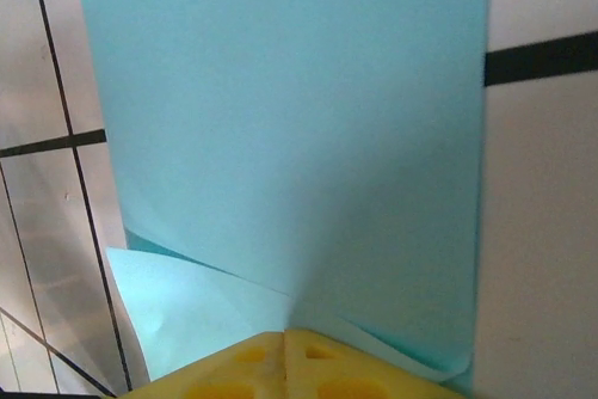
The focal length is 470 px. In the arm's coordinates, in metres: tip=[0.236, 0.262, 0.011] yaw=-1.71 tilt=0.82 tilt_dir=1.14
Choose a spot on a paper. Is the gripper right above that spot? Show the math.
Paper: at (289, 38)
Spot straight below the gripper: (294, 349)
Error right in the picture ≈ 0.002 m
Error up in the picture ≈ 0.060 m
Picture right, in the arm's axes = (cos(yaw), sin(yaw)) = (cos(-1.71), sin(-1.71)) = (-0.139, -0.990)
Picture up, in the arm's axes = (-sin(yaw), cos(yaw)) = (0.990, -0.139)
Move = error right * picture right + error up * picture up = 0.002 * (-0.139, -0.990) + 0.060 * (0.990, -0.139) = (0.059, -0.010) m
New position = tip + move = (0.236, 0.262) + (0.059, -0.010) = (0.295, 0.252) m
Length of the move = sqrt(0.059^2 + (-0.010)^2) = 0.060 m
Lined up (within 0.02 m)? 0.060 >= 0.02, so no
